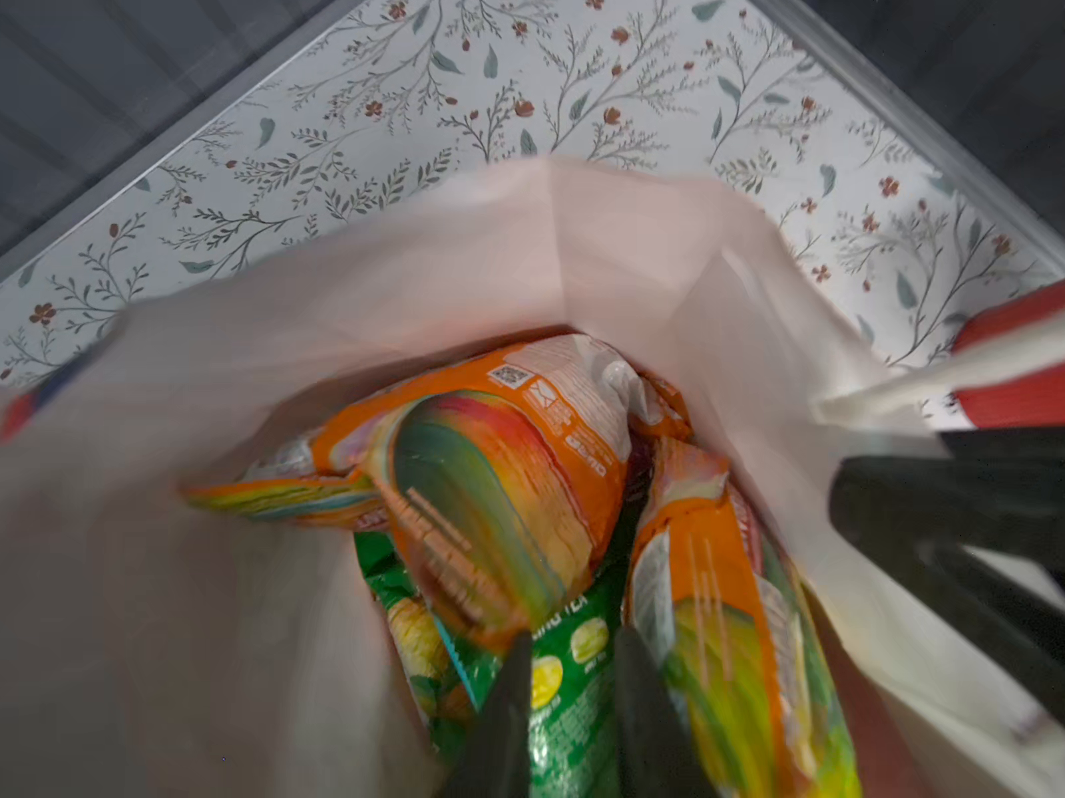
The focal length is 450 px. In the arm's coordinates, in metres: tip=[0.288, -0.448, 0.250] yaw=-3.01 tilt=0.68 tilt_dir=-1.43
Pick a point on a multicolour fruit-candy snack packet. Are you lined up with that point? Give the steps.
Multicolour fruit-candy snack packet: pixel (716, 608)
Where the gripper would land if it went straight down: (570, 604)
Error right in the picture ≈ 0.029 m
Error up in the picture ≈ 0.010 m
Picture right, in the arm's axes = (cos(yaw), sin(yaw)) = (cos(-3.01), sin(-3.01)) = (-0.991, -0.131)
Picture up, in the arm's axes = (-sin(yaw), cos(yaw)) = (0.131, -0.991)
Move = error right × picture right + error up × picture up = 0.029 × (-0.991, -0.131) + 0.010 × (0.131, -0.991) = (-0.027, -0.014) m
Target = tip + move = (0.288, -0.448) + (-0.027, -0.014) = (0.261, -0.462) m
Length of the move = √((-0.027)² + (-0.014)²) = 0.030 m
Lined up (within 0.02 m)? 0.030 ≥ 0.02, so no
